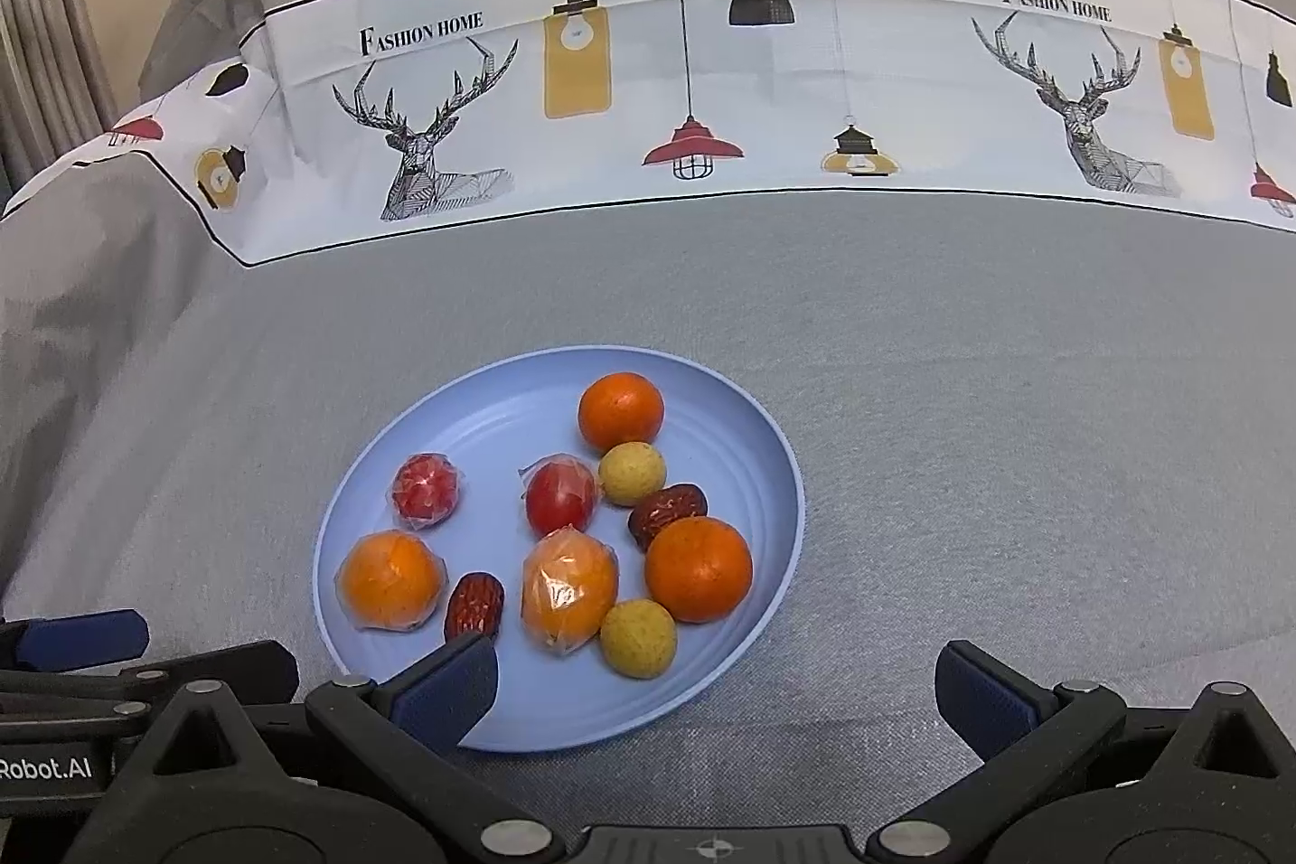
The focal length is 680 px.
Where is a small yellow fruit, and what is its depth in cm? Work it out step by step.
Location: (640, 634)
Edge pixels: (638, 599), (638, 679)
Size in the image = 679 − 599 = 80 px
Physical size ≈ 2.7 cm
Distance from the camera = focal length × physical size / size in the image = 680 × 2.7 / 80 = 23.0 cm
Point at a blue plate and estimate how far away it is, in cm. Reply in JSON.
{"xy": [509, 414], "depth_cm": 32.2}
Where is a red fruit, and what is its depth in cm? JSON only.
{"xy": [559, 495], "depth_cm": 25.9}
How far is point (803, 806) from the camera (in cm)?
19.9
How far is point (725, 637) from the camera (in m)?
0.229
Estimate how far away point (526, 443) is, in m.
0.312
